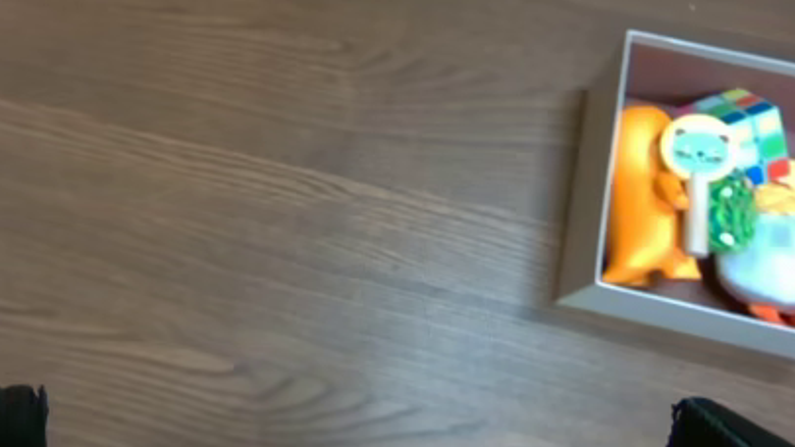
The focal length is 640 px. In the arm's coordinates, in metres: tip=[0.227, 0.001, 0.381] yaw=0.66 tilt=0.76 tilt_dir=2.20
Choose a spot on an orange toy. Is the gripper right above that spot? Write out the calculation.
Orange toy: at (648, 193)
Where the gripper would land: (345, 400)
Gap right in the picture ≈ 0.213 m
Gap up in the picture ≈ 0.141 m
Picture right, in the arm's axes = (cos(yaw), sin(yaw)) = (cos(0.66), sin(0.66)) = (0.790, 0.613)
Picture up, in the arm's axes = (-sin(yaw), cos(yaw)) = (-0.613, 0.790)
Move = gap right × picture right + gap up × picture up = 0.213 × (0.790, 0.613) + 0.141 × (-0.613, 0.790) = (0.082, 0.242) m
Goal = tip + move = (0.227, 0.001) + (0.082, 0.242) = (0.309, 0.243) m
Distance to move = √(0.082² + 0.242²) = 0.256 m
Lined up (within 0.02 m)? 0.256 ≥ 0.02, so no
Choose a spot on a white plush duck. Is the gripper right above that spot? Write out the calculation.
White plush duck: at (784, 273)
Where the gripper would land: (345, 400)
Gap right in the picture ≈ 0.295 m
Gap up in the picture ≈ 0.082 m
Picture right, in the arm's axes = (cos(yaw), sin(yaw)) = (cos(0.66), sin(0.66)) = (0.790, 0.613)
Picture up, in the arm's axes = (-sin(yaw), cos(yaw)) = (-0.613, 0.790)
Move = gap right × picture right + gap up × picture up = 0.295 × (0.790, 0.613) + 0.082 × (-0.613, 0.790) = (0.183, 0.246) m
Goal = tip + move = (0.227, 0.001) + (0.183, 0.246) = (0.410, 0.247) m
Distance to move = √(0.183² + 0.246²) = 0.307 m
Lined up (within 0.02 m)? 0.307 ≥ 0.02, so no
